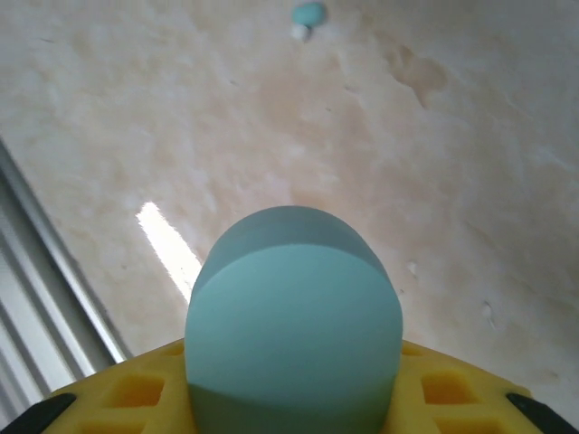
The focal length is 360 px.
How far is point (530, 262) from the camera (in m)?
0.218
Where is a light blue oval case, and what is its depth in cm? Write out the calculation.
Pixel: (294, 327)
Edge pixels: (186, 320), (401, 320)
Size in pixels = 401 − 186 = 215 px
Physical size ≈ 3.6 cm
Depth = focal length × physical size ÷ size in pixels = 360 × 3.6 ÷ 215 = 6.0 cm
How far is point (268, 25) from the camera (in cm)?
25.5
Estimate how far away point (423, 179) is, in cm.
23.1
